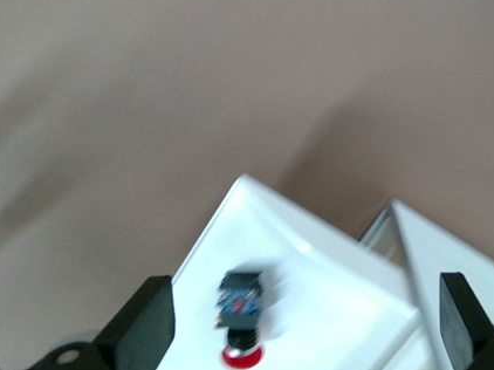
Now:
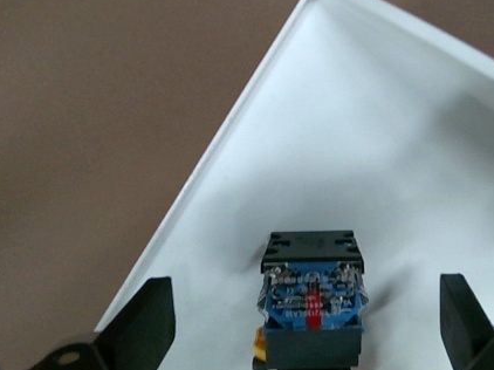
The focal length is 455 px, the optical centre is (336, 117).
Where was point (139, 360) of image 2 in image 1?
on the gripper
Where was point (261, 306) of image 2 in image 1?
[218, 304]
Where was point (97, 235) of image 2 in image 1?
[147, 246]
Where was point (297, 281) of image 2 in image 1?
[233, 295]
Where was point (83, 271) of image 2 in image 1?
[140, 264]
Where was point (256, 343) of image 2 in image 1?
[218, 317]
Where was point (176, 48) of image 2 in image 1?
[188, 146]
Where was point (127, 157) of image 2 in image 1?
[162, 204]
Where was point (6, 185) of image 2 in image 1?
[96, 218]
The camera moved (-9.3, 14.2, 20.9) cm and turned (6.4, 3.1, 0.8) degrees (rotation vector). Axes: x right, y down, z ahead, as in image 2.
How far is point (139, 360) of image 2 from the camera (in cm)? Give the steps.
In image 1: it moves with the camera, so can't triangulate
Depth by eye ~ 12.4 cm
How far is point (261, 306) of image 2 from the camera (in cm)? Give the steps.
In image 1: (218, 304)
Lens distortion: small
Without the rotation = (218, 304) rotated by (-6.4, -3.1, -0.8) degrees = (187, 372)
Parallax in x = 187 - 261 = -74 px
Pixels from centre = 187 - 336 = -149 px
Depth = (focal length * move right - pixels from centre * move ahead) / parallax = (455 * (-9.3) - (-149) * 20.9) / (-74) = (-4231.5 - (-3114.1)) / (-74) = -1117.4 / (-74) = 15.1 cm
